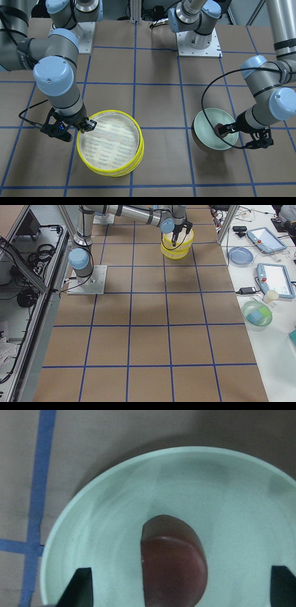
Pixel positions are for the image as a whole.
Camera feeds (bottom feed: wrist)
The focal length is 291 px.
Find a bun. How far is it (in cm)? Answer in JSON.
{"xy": [173, 565], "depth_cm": 17.6}
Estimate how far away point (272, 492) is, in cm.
19.5
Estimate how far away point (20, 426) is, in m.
0.190
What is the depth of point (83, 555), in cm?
21.0
